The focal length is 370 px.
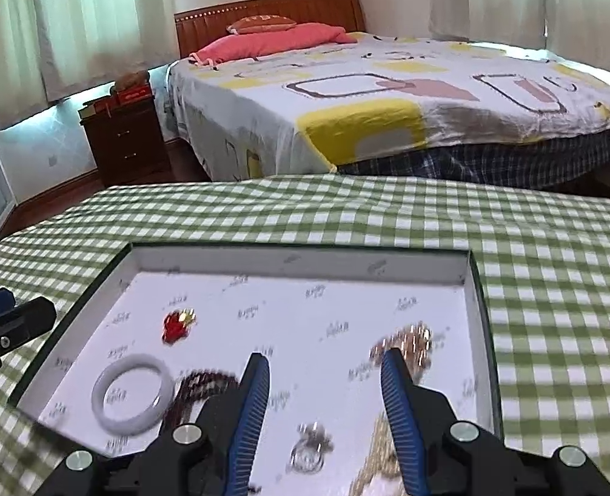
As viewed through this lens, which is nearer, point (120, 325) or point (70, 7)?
point (120, 325)

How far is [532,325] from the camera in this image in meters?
0.247

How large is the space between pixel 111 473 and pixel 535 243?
14.86 inches

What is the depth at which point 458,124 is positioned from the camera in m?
0.614

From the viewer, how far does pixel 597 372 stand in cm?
19.7

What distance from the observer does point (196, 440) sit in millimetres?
72

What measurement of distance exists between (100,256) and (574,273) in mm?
531

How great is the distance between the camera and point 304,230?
1.276 feet

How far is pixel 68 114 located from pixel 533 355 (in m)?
2.668

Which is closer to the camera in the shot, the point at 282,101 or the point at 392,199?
the point at 392,199

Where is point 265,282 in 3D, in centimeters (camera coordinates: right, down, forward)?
(-3.6, 3.0, 33.1)

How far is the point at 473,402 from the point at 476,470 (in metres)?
0.172

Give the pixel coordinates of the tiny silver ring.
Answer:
(309, 452)

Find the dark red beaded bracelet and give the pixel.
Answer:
(199,385)

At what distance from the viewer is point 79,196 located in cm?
206.3

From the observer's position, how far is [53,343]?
25.5 cm

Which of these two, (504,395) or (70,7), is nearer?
(504,395)

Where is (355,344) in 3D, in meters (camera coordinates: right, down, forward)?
(0.036, 0.069, 0.260)

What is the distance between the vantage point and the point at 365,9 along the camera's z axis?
95.15 inches
